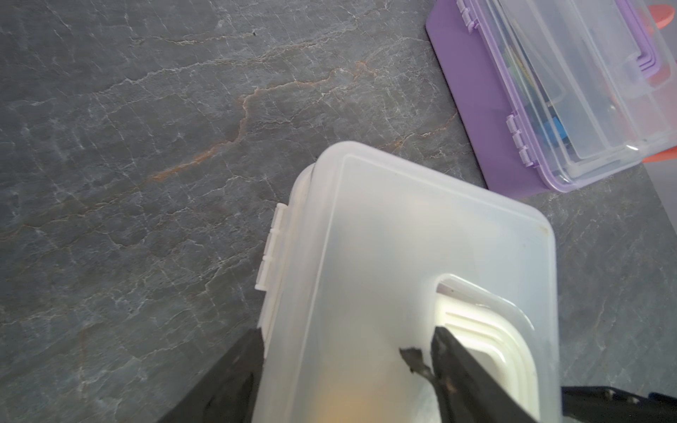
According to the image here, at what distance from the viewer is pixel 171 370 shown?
6.86 inches

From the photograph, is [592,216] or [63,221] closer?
[63,221]

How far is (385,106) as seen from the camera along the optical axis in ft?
0.92

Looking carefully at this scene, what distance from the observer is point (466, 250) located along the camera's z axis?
0.392 feet

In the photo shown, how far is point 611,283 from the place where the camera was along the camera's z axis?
0.32 metres

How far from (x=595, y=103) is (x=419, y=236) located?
0.22 m

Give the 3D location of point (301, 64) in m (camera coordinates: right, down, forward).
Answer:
(-0.043, -0.148, 0.261)

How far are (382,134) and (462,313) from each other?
202 millimetres

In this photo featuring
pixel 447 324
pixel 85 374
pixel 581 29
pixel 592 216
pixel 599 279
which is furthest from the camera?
pixel 592 216

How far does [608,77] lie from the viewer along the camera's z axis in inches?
7.91

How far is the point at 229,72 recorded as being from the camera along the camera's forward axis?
0.773 feet

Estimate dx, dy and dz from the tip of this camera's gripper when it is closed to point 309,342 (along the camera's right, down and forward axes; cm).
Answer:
(-1.3, 0.2, 0.4)

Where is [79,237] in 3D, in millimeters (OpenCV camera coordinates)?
(-194, 20, 176)

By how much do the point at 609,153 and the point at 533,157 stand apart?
5.0 centimetres

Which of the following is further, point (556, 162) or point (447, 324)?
point (556, 162)

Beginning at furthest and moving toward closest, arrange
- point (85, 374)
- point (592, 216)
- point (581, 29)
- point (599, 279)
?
point (592, 216) > point (599, 279) > point (581, 29) > point (85, 374)

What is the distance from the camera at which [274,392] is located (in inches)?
3.46

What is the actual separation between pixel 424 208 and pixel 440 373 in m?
0.07

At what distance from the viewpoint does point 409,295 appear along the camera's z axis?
0.356ft

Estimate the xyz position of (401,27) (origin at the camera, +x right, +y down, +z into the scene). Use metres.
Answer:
(0.081, -0.225, 0.315)

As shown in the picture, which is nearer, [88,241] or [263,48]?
[88,241]

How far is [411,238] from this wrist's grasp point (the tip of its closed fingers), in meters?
0.05

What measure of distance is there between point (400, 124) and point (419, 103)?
4.3 cm

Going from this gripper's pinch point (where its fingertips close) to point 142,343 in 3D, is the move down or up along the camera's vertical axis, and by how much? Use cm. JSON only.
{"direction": "down", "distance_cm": 4.2}

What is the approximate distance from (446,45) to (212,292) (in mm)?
362

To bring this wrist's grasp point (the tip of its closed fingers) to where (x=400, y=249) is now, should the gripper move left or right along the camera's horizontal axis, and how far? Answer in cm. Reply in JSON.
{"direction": "right", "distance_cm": 2.8}

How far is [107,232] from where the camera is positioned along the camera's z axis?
18.1 cm
